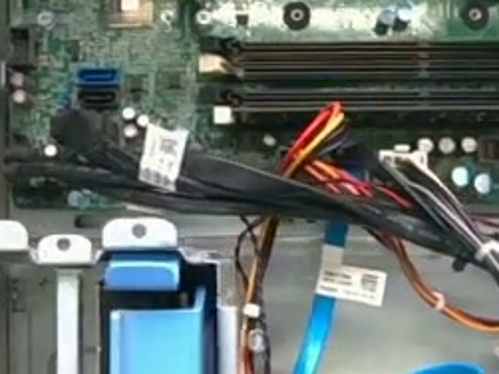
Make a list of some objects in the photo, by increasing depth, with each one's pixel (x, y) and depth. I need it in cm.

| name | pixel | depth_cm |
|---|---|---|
| blue plastic latch | [148, 271] | 18.2 |
| metal drive bracket | [140, 233] | 18.7 |

